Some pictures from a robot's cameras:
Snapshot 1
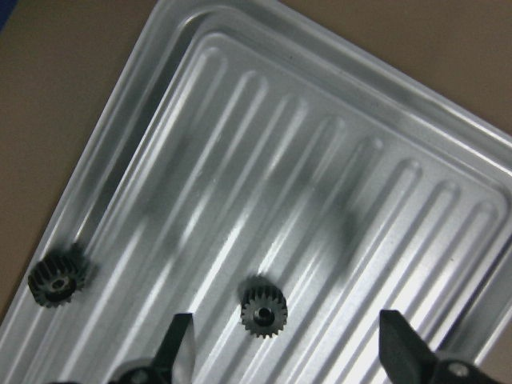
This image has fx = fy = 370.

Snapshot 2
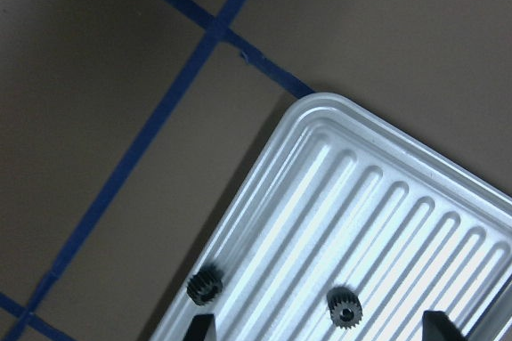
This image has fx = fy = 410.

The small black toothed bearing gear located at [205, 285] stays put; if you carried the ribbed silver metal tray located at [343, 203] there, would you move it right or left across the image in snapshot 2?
left
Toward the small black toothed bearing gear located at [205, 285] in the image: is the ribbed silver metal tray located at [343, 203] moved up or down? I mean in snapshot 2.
down
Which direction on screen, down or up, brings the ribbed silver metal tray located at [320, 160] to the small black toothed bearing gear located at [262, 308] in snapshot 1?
down
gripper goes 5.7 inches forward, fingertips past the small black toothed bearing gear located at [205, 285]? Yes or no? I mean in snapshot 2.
yes
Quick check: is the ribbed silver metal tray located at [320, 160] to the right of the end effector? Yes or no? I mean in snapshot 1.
yes
